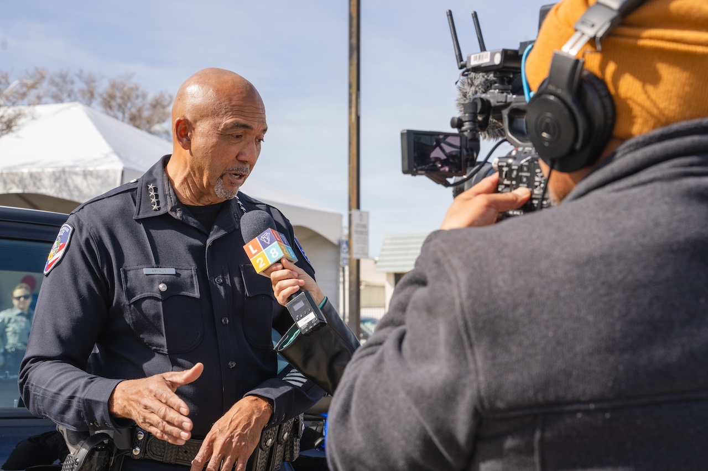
Query: how far is it the microphone @ (270,254) to the professional video camera @ (484,121)
(A) 0.9 metres (B) 1.9 metres (C) 3.9 metres (D) 0.4 metres
Result: (D)
Query: What is the Euclidean distance between the microphone cube with l28 logo @ (268,249) and the blue cable @ (524,73)?
(A) 0.3 metres (B) 0.6 metres
Result: (B)
Query: Camera distance of the microphone @ (270,254)?
(A) 3.5 metres (B) 6.9 metres (C) 1.8 metres (D) 0.9 metres
Result: (C)
Query: Tell me the distance between the camera and the navy blue police uniform shirt.
(A) 1.4 metres (B) 1.9 metres (C) 2.7 metres (D) 3.8 metres
Result: (B)
